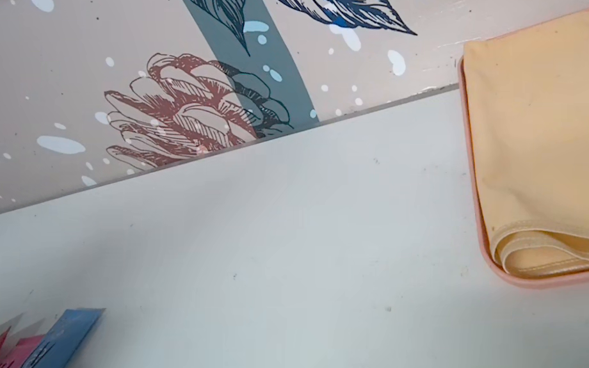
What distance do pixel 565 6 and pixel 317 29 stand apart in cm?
25.4

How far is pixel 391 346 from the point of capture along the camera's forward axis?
26.3 centimetres

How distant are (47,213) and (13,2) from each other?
0.798 feet

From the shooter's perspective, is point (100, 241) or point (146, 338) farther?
point (100, 241)

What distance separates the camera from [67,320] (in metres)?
0.446

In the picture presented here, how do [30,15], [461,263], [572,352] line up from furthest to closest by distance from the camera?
[30,15], [461,263], [572,352]

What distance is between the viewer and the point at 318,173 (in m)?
0.419

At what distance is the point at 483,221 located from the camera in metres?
0.265

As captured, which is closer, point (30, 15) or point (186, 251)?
point (186, 251)

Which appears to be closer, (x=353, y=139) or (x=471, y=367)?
(x=471, y=367)

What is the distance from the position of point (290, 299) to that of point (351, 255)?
5.4 centimetres

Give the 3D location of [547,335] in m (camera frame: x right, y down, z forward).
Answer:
(0.139, 0.078, 0.217)

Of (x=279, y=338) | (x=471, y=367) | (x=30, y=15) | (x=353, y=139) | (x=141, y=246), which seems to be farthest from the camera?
(x=30, y=15)

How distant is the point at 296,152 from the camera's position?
46.0 centimetres

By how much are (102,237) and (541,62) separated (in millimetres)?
487

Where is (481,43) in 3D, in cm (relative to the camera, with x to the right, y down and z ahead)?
(18.6, -13.1, 39.4)

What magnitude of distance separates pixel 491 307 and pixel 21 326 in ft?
1.473

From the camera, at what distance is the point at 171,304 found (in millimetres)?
400

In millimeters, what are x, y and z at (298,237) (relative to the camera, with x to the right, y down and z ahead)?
(7, 41, 374)

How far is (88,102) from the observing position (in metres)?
0.608

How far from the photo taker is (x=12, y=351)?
457 mm

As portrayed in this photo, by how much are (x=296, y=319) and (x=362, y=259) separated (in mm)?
60

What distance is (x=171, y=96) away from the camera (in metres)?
0.568
